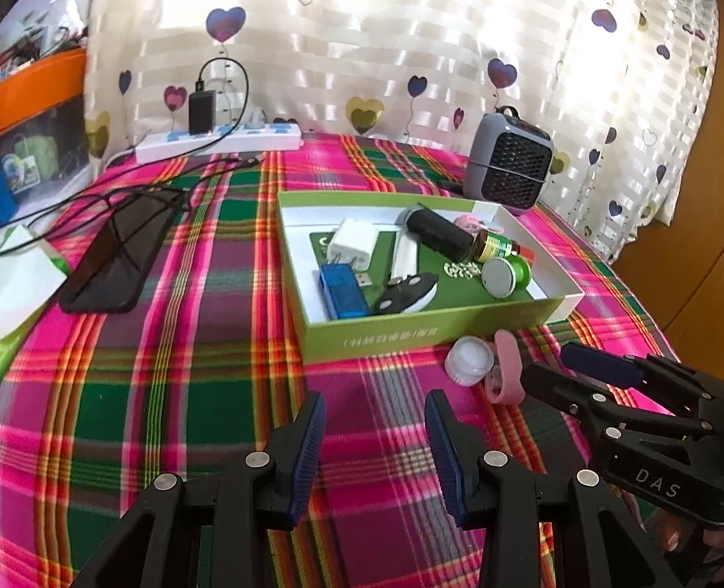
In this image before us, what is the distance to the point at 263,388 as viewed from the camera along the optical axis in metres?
0.16

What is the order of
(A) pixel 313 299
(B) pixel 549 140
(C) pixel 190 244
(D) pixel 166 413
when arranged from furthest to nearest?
(B) pixel 549 140 > (C) pixel 190 244 > (A) pixel 313 299 > (D) pixel 166 413

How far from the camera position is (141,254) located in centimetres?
20.3

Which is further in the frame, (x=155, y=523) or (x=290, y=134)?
(x=290, y=134)

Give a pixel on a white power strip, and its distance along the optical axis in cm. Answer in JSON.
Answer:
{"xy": [221, 146], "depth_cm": 38.5}

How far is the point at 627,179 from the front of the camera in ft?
2.08

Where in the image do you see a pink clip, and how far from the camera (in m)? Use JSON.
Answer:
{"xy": [507, 366], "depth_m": 0.170}

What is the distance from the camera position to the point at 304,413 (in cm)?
9.8

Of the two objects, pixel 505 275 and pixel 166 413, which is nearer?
pixel 166 413

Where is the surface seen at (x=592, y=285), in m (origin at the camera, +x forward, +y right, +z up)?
(0.313, 0.281, 0.016)

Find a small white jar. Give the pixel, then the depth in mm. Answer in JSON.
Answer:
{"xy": [468, 361], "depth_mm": 174}

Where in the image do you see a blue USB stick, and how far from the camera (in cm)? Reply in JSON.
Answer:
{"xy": [340, 289], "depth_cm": 19.8}

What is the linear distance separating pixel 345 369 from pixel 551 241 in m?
0.36

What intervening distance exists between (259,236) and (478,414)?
0.701 ft

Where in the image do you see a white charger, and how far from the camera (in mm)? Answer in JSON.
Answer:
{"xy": [353, 241], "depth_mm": 233}

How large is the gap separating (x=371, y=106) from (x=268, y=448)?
0.57 m

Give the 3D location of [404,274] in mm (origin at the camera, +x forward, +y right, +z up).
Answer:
(231, 31, 14)

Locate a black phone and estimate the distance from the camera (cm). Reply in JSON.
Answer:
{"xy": [117, 256], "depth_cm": 19.6}

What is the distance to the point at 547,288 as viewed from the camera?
0.27m

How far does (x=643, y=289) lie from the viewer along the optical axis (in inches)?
29.35

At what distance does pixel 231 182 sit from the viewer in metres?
0.32

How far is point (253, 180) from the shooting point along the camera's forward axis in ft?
1.08

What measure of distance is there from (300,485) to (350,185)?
335 millimetres
